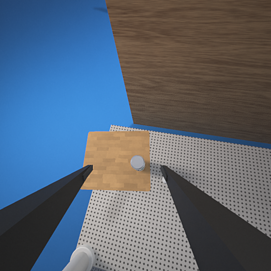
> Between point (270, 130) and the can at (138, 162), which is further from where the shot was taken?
Point (270, 130) is the more distant one.
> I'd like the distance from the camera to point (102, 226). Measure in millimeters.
Roughly 492 mm.
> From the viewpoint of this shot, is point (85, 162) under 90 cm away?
Yes.
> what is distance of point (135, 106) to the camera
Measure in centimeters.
It's roughly 102.9 cm from the lens.
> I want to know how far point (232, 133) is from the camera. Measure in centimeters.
Approximately 115.3 cm.
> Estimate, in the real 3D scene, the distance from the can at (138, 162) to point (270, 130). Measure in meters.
About 1.246 m.
